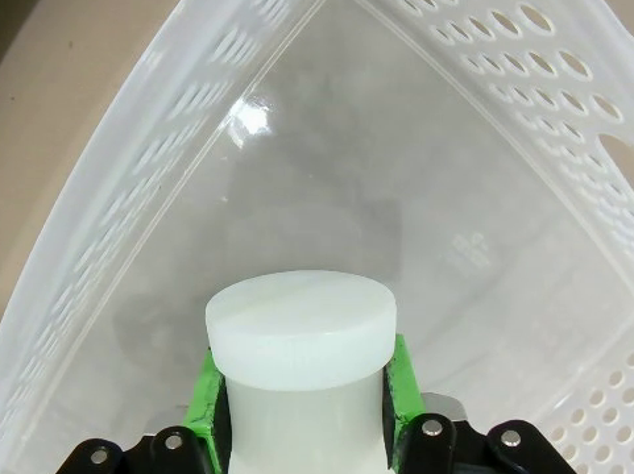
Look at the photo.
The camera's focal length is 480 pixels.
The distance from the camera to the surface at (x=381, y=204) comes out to 15.1 centimeters.
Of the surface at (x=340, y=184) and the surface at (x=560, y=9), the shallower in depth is the surface at (x=560, y=9).
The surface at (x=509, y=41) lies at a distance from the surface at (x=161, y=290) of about 13.0 centimeters.
